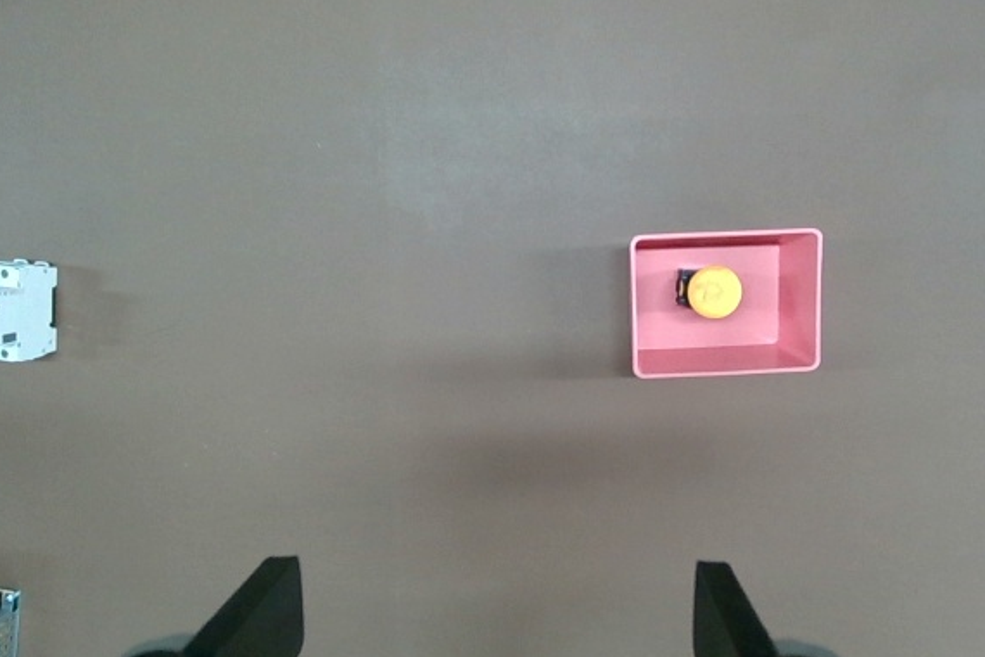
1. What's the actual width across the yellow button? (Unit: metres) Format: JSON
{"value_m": 0.041}
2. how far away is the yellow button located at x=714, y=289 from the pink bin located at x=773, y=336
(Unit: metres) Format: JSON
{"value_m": 0.118}
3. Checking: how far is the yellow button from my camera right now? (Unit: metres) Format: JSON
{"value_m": 0.491}
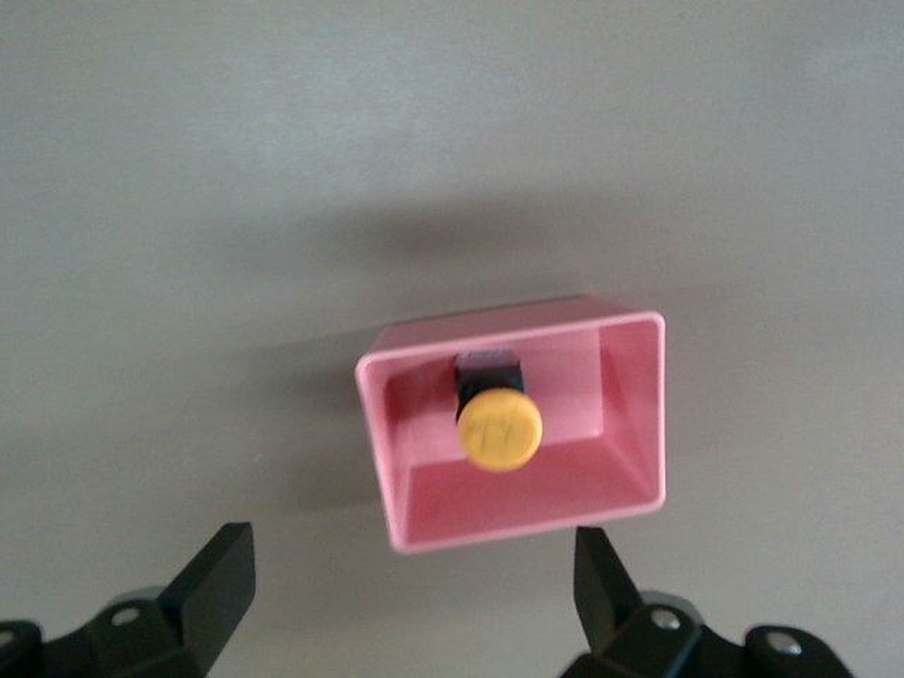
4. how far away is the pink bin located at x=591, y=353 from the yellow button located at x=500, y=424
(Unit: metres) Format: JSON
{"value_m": 0.105}
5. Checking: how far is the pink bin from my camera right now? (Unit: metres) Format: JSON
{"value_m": 0.329}
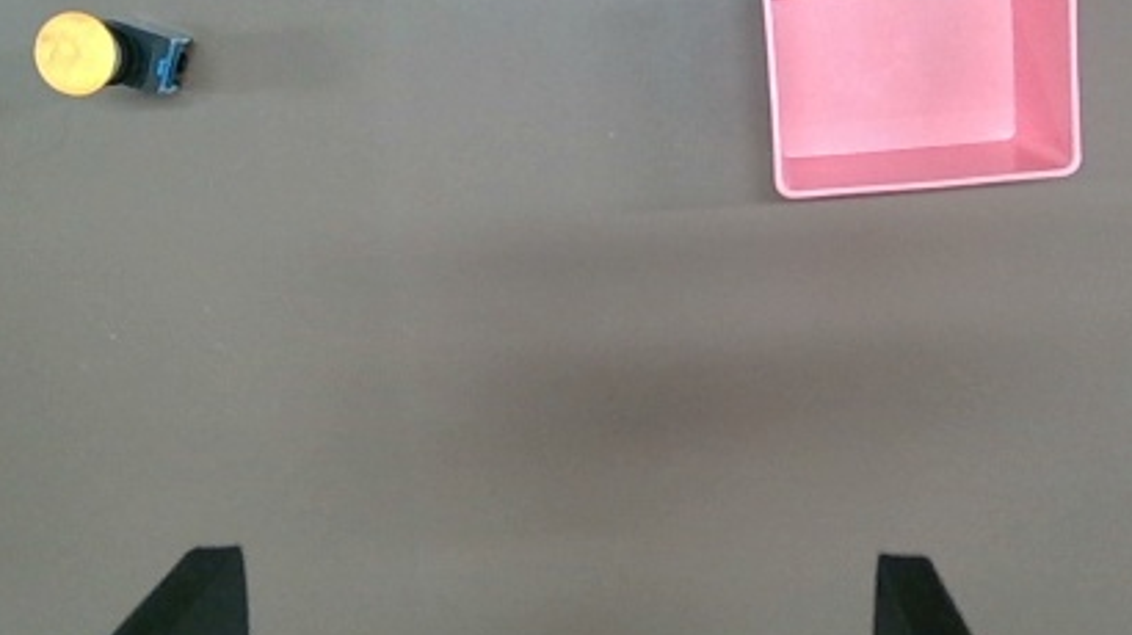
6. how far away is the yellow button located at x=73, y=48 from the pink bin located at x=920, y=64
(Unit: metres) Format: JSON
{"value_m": 0.417}
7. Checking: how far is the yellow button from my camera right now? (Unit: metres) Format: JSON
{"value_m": 0.494}
